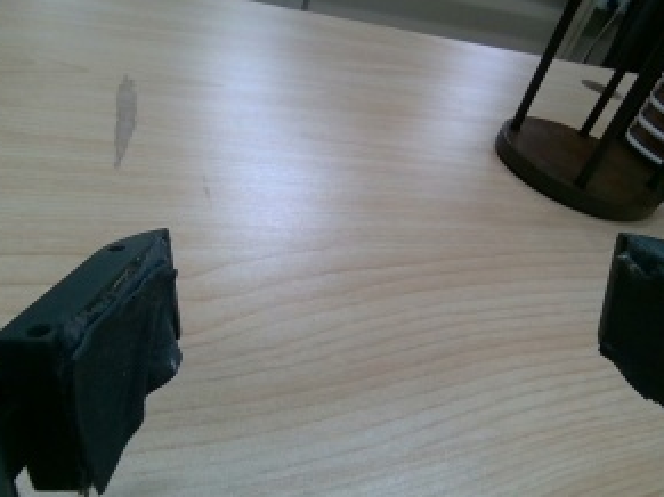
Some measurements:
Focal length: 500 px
**Question:** Distance of the surface at 7,112 relative to the surface at 190,463? Round it.
**Answer:** 18 centimeters

**Question:** Distance of the surface at 124,103 relative to the surface at 306,311? Round it.
**Answer:** 16 centimeters

**Question:** Distance of the surface at 229,12 relative to the surface at 117,484? Round it.
**Answer:** 39 centimeters

**Question:** How much greater is the camera distance to the surface at 7,112 than to the surface at 117,484? Round it.
**Answer:** 10 centimeters

**Question:** What's the depth to the surface at 306,311? Round it.
**Answer:** 17 centimeters

